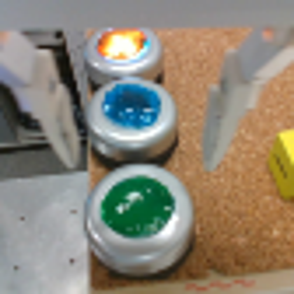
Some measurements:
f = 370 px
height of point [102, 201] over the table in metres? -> Relative to the table, the height of point [102, 201] is 0.035 m.
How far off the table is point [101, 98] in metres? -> Measured up from the table, point [101, 98] is at 0.041 m.
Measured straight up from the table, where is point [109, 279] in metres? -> Point [109, 279] is 0.000 m above the table.
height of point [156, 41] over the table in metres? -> Measured up from the table, point [156, 41] is at 0.038 m.
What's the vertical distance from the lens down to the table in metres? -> The lens's height over the table is 0.234 m.
